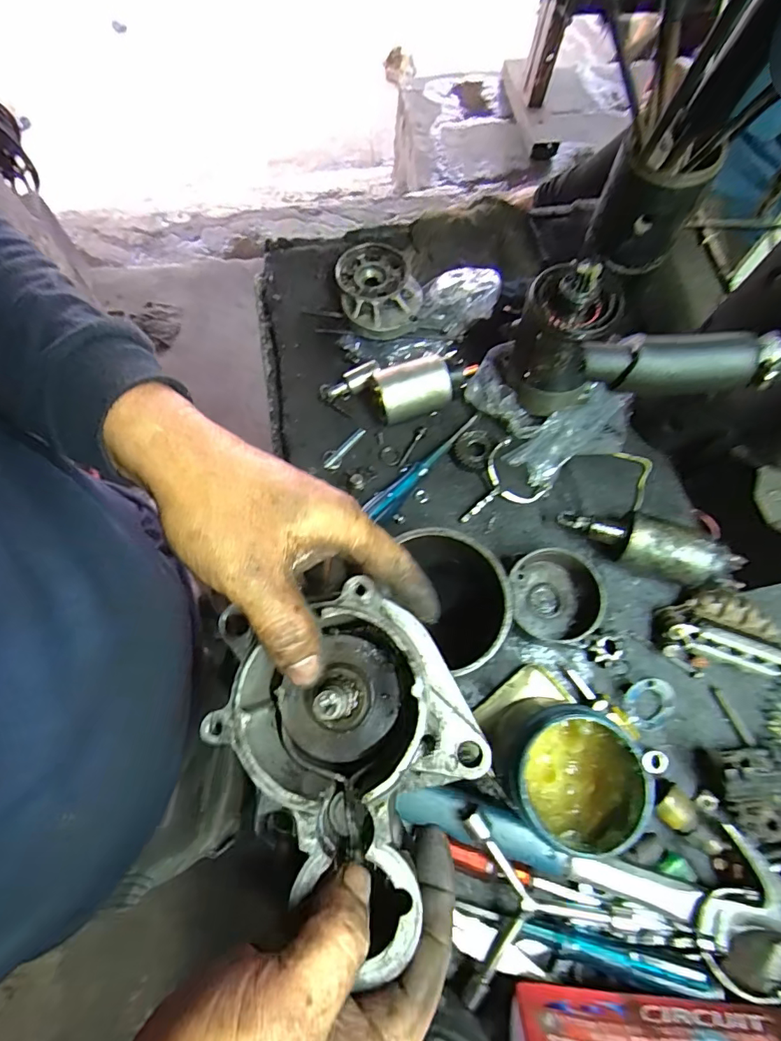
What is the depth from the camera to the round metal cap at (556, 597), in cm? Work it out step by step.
Edges: (555, 548), (555, 644)
Actual span across the view ≈ 8.6 cm
Span in pixels = 644 - 548 = 96 px
Focal length ≈ 490 px
Distance from the camera = focal length × actual span / span in pixels = 490 × 8.6 / 96 = 43.9 cm
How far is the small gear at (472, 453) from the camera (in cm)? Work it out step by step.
Edges: (481, 429), (464, 470)
Actual span across the view ≈ 4.5 cm
Span in pixels = √((481 - 464)² + (470 - 429)²) = 44 px
Distance from the camera = focal length × actual span / span in pixels = 490 × 4.5 / 44 = 50.1 cm
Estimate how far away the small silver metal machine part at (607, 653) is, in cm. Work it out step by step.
Edges: (586, 651), (624, 651)
Actual span across the view ≈ 3.3 cm
Span in pixels = 624 - 586 = 38 px
Distance from the camera = focal length × actual span / span in pixels = 490 × 3.3 / 38 = 42.6 cm
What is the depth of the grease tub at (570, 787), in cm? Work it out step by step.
Edges: (496, 777), (653, 778)
Actual span across the view ≈ 11.8 cm
Span in pixels = √((653 - 496)² + (778 - 777)²) = 157 px
Distance from the camera = focal length × actual span / span in pixels = 490 × 11.8 / 157 = 36.8 cm
